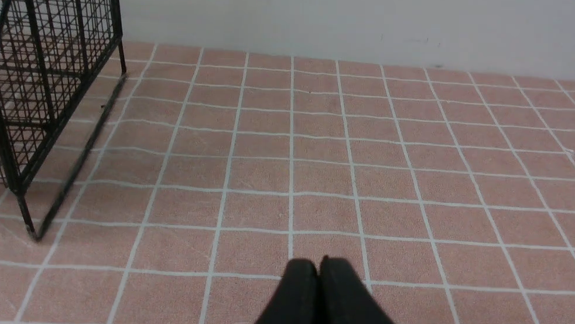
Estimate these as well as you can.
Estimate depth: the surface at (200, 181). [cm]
42.7 cm
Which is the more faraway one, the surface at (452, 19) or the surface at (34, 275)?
The surface at (452, 19)
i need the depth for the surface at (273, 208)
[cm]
41.1 cm
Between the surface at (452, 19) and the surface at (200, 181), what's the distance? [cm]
34.2 cm
